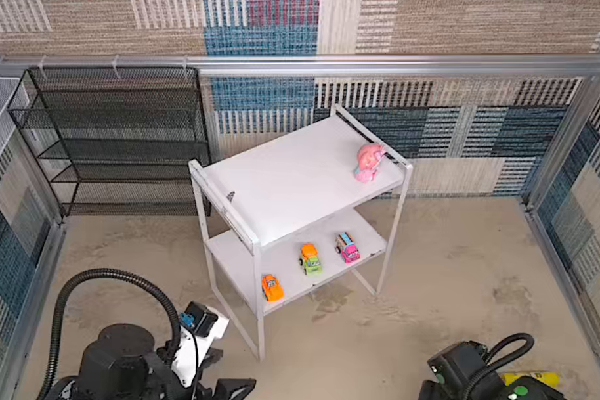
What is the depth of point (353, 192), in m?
0.786
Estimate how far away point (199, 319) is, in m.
0.569
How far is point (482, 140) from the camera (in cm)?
114.7
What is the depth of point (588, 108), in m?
1.041
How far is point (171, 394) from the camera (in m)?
0.571
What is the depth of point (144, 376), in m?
0.517
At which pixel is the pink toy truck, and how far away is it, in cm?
(350, 253), 89.8 cm
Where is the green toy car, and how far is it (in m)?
(309, 259), 0.882 m
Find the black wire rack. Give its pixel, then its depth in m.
(107, 139), 1.120 m
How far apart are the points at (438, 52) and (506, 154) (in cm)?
34.5
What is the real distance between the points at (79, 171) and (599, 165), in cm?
112.4
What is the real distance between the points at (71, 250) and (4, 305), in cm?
19.0
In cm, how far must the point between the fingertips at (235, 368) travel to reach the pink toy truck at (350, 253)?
32.9
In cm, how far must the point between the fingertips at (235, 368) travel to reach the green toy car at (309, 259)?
27.6
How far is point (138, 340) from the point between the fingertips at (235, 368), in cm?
19.6
